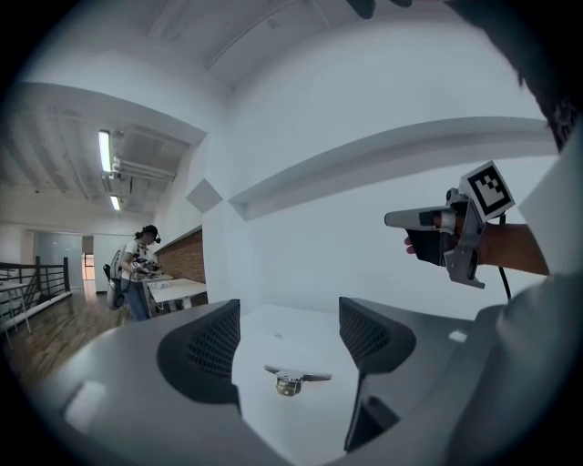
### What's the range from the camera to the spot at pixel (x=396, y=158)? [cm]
51.2 cm

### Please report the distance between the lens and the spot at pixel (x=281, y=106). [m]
0.702 m

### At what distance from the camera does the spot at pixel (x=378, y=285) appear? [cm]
54.5 cm

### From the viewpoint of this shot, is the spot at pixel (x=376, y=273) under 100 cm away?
Yes

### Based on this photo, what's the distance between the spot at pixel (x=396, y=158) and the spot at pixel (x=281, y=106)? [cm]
76.0 cm

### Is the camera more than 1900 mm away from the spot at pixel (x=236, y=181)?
No

